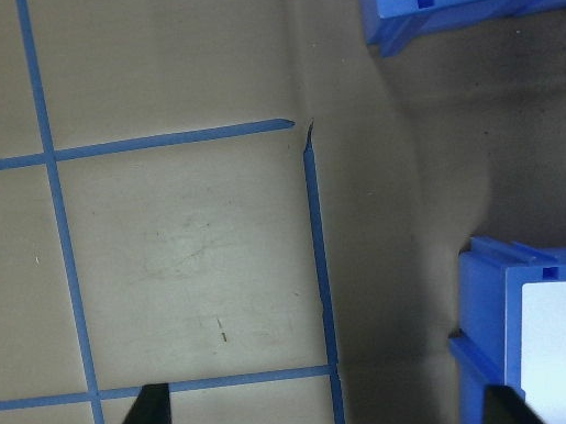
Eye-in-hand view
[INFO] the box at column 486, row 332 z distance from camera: 41.3 cm
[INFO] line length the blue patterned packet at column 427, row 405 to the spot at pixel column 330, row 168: no blue patterned packet in this image
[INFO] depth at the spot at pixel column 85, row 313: 49.0 cm
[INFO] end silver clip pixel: end silver clip not found
